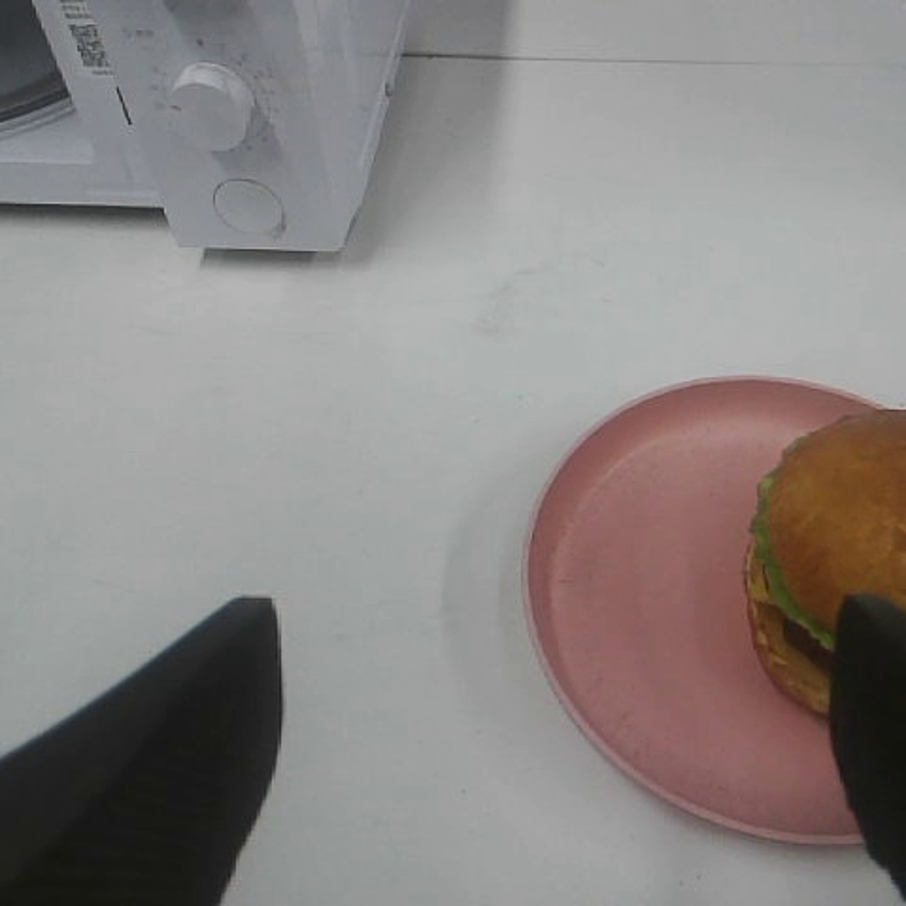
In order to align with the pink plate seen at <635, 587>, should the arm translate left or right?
From the hand's current position, the pink plate seen at <635, 587> is to the right.
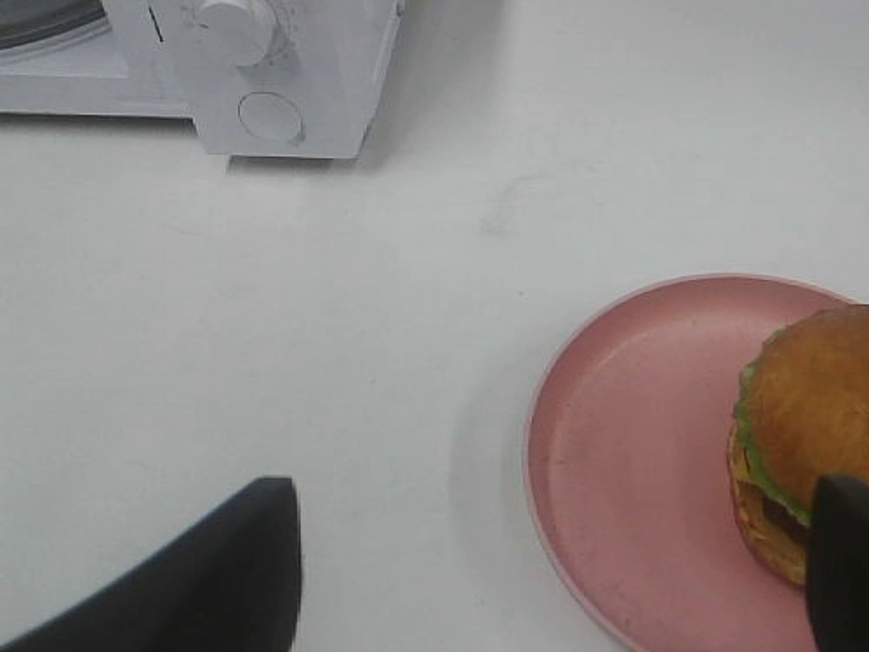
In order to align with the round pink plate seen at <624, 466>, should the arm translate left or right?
From the hand's current position, the round pink plate seen at <624, 466> is to the right.
